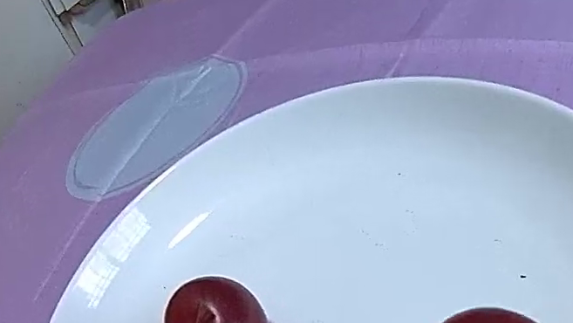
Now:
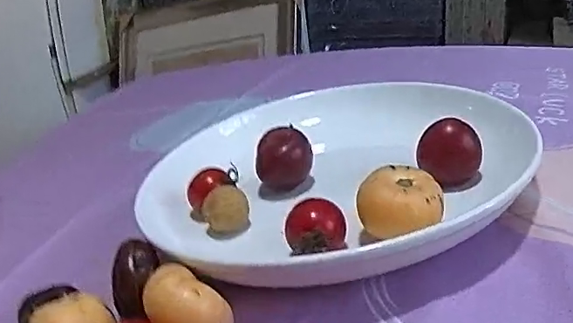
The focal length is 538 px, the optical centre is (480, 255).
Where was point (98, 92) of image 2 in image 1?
[102, 12]
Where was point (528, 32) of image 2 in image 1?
out of view
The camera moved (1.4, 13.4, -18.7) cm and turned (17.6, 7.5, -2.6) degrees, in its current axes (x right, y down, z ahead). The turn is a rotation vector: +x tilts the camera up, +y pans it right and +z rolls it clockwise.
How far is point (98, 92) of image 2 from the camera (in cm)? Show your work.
Same point in image 1: (102, 12)
Lens distortion: too large to triangulate
Estimated depth ~ 133.3 cm
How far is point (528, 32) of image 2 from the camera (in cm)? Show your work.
Same point in image 1: out of view, so can't triangulate
Estimated depth ~ 138.5 cm
